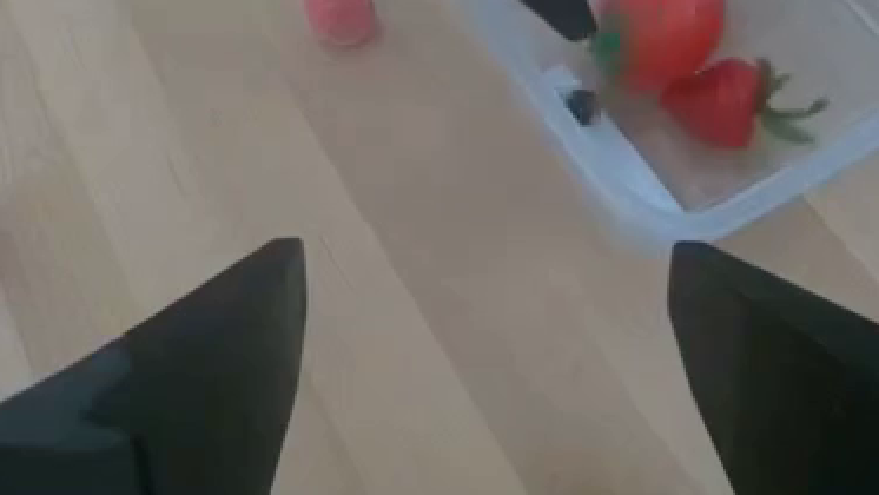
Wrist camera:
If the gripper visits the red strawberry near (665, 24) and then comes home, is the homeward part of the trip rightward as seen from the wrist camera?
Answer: No
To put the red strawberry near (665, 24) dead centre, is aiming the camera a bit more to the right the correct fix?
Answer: Yes
